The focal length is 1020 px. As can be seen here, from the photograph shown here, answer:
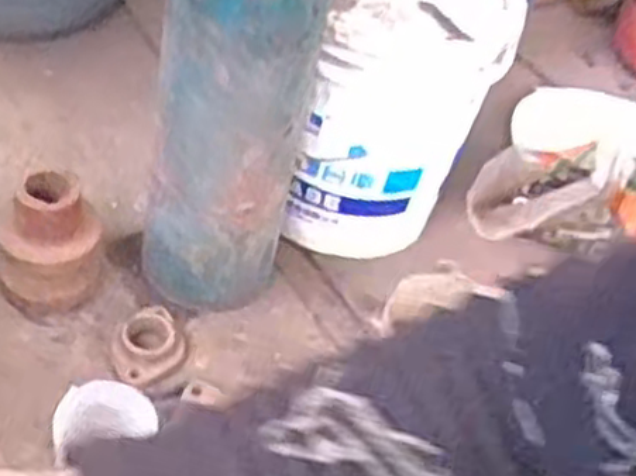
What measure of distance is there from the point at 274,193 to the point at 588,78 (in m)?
0.805

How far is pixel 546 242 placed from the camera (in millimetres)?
1353

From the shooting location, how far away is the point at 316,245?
4.166ft

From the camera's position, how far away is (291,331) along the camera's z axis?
118.0 centimetres

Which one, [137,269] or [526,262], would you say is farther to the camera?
[526,262]

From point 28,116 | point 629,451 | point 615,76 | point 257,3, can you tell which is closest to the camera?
point 629,451

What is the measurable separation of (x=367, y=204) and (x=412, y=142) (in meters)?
0.091

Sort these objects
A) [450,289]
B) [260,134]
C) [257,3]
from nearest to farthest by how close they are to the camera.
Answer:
[257,3] → [260,134] → [450,289]

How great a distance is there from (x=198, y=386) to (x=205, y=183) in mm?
214

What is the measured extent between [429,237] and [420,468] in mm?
853

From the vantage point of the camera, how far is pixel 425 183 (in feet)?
4.057

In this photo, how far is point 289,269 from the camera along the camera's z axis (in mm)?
1239

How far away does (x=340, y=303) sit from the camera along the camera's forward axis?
1225 millimetres

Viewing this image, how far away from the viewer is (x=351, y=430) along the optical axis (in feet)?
1.476

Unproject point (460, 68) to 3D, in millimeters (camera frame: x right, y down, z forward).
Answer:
(164, -198, 1222)

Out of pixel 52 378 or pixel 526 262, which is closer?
pixel 52 378

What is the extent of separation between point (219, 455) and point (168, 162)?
0.660 m

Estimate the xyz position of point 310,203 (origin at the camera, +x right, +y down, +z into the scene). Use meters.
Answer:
(-0.009, -0.041, 1.214)

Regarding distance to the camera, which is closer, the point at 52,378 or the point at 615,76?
the point at 52,378

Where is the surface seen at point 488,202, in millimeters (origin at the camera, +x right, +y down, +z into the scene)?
(214, -46, 1341)

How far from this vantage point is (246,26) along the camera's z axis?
2.983 feet

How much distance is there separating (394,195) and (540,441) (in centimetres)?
77.9

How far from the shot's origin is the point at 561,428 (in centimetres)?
46.1
